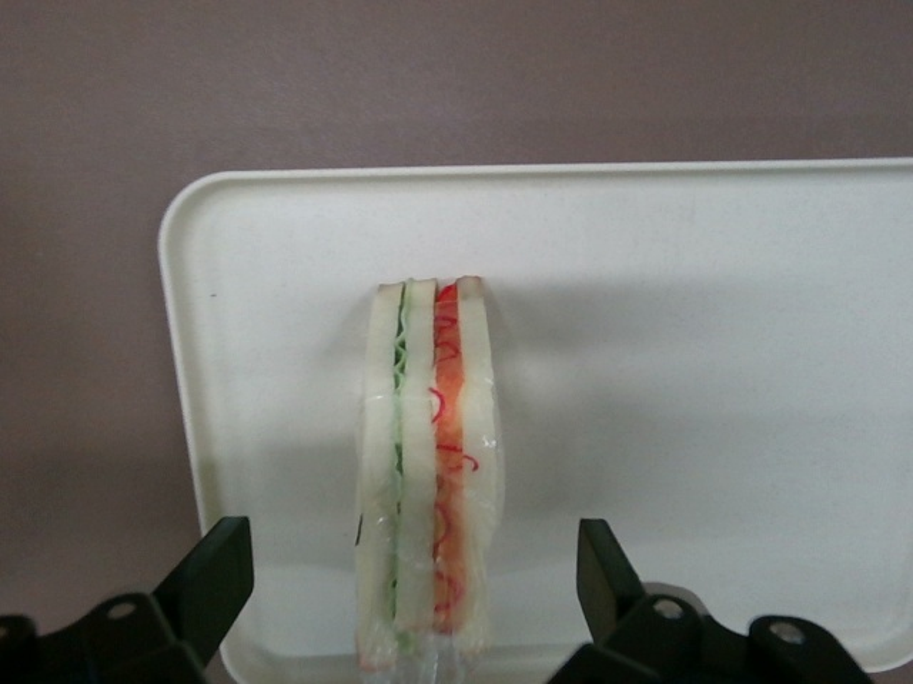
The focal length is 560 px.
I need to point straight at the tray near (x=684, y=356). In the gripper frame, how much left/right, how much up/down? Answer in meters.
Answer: 0.119 meters right, then 0.032 meters up
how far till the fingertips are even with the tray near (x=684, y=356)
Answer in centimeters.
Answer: about 10.6 centimeters
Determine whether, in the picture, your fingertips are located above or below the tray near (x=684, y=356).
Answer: below
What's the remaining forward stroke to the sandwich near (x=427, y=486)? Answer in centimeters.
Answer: about 2.7 centimeters
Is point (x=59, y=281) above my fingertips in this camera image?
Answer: yes
